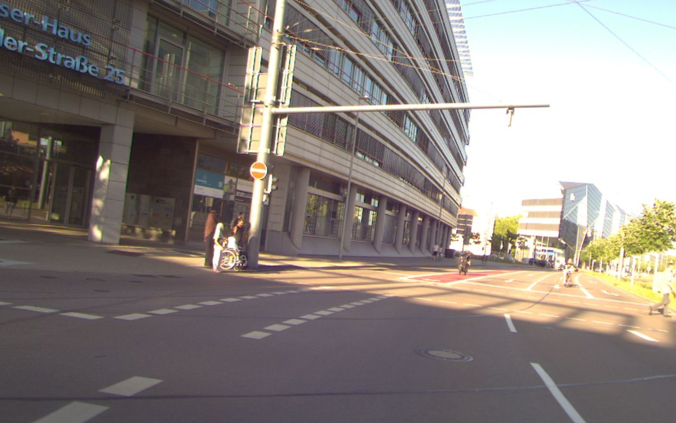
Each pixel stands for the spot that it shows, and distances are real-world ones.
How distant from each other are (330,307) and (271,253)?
1361 centimetres

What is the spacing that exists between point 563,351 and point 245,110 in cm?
1557

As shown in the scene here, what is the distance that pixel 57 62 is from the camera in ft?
54.5

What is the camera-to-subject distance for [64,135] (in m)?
26.4

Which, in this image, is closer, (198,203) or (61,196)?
(198,203)

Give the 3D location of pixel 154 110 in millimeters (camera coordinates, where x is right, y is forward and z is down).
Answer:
(-6507, 20229, -3449)

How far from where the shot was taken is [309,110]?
25581mm

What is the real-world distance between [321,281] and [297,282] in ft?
4.43

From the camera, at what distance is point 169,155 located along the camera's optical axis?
924 inches

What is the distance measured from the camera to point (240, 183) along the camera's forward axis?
25.2 m

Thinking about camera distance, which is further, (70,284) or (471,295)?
(471,295)

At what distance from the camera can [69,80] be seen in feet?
58.3

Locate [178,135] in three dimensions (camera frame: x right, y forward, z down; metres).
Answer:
(-6.52, 23.27, -3.00)

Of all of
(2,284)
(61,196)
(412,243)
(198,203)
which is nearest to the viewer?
(2,284)

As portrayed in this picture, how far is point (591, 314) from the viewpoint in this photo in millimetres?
14376

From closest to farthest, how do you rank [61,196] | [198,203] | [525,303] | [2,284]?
[2,284]
[525,303]
[198,203]
[61,196]

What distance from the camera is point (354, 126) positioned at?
30223 mm

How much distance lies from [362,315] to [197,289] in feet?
10.8

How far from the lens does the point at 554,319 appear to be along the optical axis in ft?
39.4

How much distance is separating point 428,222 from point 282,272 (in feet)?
150

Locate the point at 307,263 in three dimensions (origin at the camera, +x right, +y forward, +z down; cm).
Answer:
(-119, 2171, 205)

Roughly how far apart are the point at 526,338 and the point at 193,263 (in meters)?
10.3

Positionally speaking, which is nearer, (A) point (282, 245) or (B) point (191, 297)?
(B) point (191, 297)
